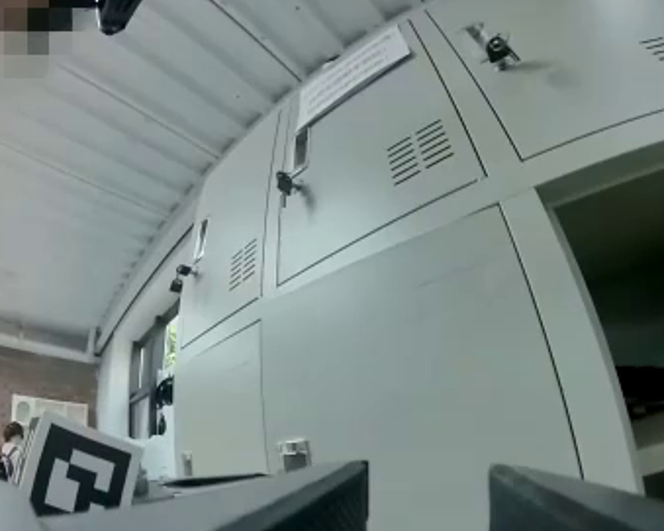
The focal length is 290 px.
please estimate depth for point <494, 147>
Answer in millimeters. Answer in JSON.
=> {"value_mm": 231}
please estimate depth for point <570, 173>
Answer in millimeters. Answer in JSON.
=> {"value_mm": 175}
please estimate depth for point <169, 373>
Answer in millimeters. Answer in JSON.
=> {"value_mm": 2549}
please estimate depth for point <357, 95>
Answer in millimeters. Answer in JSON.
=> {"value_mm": 425}
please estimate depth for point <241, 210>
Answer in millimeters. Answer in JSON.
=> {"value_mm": 529}
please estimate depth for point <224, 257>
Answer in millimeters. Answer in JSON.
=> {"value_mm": 511}
